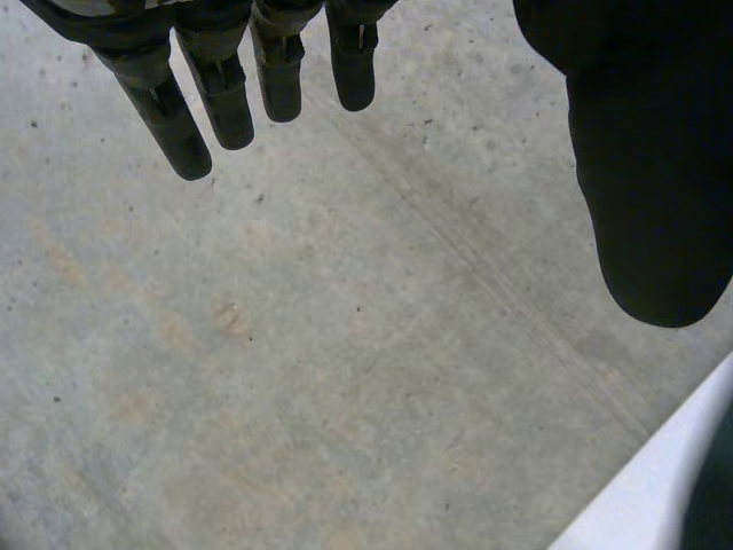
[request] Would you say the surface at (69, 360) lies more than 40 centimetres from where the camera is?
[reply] Yes
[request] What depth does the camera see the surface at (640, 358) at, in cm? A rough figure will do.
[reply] Approx. 49 centimetres
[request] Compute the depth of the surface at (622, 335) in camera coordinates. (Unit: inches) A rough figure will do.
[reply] Approx. 20 inches
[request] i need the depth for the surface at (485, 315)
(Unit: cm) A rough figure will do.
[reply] Approx. 50 centimetres
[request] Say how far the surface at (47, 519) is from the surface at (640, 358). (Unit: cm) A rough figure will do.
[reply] Approx. 66 centimetres
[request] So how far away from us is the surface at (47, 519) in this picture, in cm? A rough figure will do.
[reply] Approx. 46 centimetres
